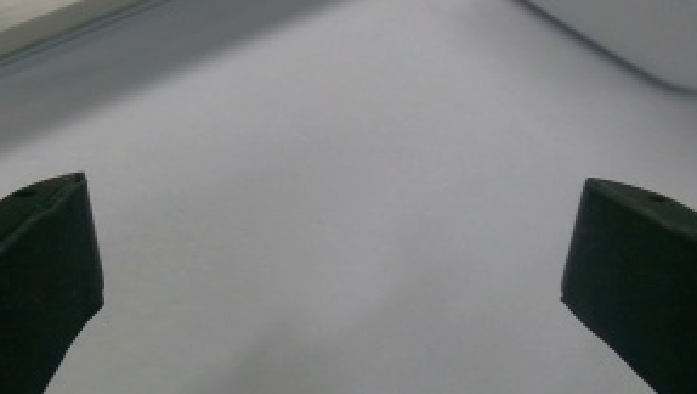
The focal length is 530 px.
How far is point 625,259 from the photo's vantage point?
0.09 metres

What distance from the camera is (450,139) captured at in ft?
0.64

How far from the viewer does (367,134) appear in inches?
7.55

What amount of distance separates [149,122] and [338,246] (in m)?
0.08

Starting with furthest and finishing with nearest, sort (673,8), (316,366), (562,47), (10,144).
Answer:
1. (562,47)
2. (673,8)
3. (10,144)
4. (316,366)

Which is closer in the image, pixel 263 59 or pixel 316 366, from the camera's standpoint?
pixel 316 366

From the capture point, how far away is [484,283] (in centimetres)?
16.0

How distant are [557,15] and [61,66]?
21.0 centimetres

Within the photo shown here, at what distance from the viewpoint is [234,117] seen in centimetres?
19.0

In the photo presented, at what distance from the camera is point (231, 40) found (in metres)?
0.22

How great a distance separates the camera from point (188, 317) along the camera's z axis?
14.3 centimetres

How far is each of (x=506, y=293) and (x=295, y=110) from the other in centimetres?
9.7

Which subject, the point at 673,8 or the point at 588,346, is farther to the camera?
the point at 673,8

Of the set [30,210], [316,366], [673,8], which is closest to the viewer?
[30,210]

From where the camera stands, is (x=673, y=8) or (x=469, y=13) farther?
(x=469, y=13)

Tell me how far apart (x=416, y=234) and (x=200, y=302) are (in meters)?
0.07

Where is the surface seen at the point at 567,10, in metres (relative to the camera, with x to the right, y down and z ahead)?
(0.092, -0.079, 0.236)

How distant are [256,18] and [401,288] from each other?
13.8 centimetres

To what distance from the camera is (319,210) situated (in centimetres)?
16.9

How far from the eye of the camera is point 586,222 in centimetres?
9.6

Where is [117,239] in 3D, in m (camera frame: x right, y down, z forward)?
(-0.071, 0.013, 0.155)

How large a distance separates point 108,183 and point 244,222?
0.158 ft

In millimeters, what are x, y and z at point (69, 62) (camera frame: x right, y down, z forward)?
(-111, -54, 200)
